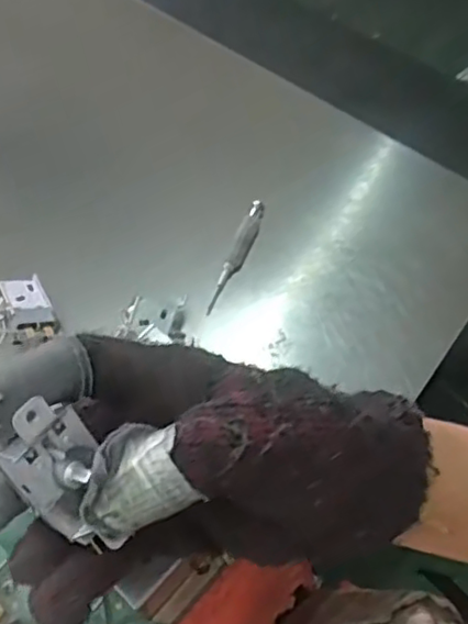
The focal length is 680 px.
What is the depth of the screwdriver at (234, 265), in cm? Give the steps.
Edge pixels: (263, 202), (206, 315)
Physical span across the line of sight ≈ 10.0 cm
Apparent span = √((263 − 206)² + (315 − 202)²) = 127 px
Depth = focal length × physical span / apparent span = 680 × 10.0 / 127 = 53.5 cm
